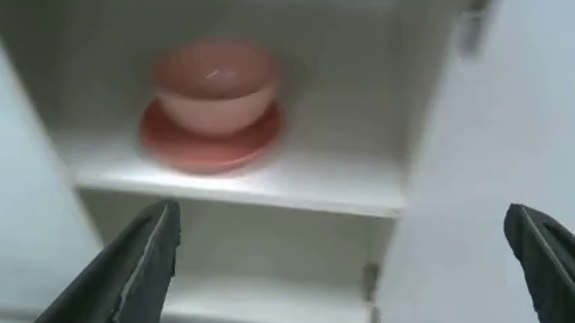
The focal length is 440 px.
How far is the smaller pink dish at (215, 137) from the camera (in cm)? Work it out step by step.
True size ≈ 15.5 cm
Endpoints: (140, 136), (275, 139)
Size in pixels = sqrt((275 - 140)^2 + (139 - 136)^2) = 135 px
Depth = focal length * true size / size in pixels = 440 * 15.5 / 135 = 50.5 cm
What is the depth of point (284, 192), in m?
0.483
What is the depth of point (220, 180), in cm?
48.9
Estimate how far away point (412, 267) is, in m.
0.454
